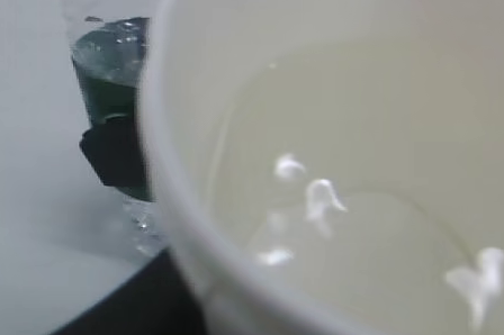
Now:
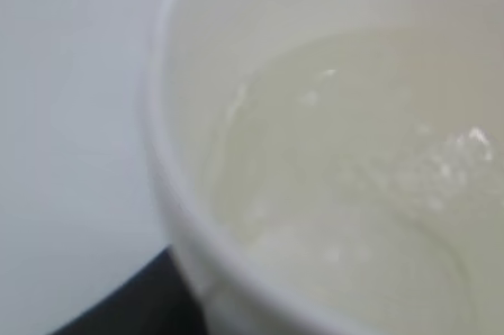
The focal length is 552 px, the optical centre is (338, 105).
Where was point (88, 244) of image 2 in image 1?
out of view
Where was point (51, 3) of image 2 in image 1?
out of view
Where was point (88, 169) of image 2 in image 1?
out of view
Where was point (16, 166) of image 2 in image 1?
out of view
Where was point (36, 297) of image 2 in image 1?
out of view
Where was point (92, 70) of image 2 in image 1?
out of view
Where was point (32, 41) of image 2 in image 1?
out of view
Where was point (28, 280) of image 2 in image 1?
out of view
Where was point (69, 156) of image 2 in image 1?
out of view
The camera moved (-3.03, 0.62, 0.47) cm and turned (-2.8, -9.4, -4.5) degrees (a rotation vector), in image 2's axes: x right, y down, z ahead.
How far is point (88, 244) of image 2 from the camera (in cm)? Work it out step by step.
Same point in image 1: out of view, so can't triangulate
Depth by eye ≈ 20.9 cm
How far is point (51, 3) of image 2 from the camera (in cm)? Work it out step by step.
Same point in image 1: out of view, so can't triangulate
Depth by eye ≈ 34.5 cm
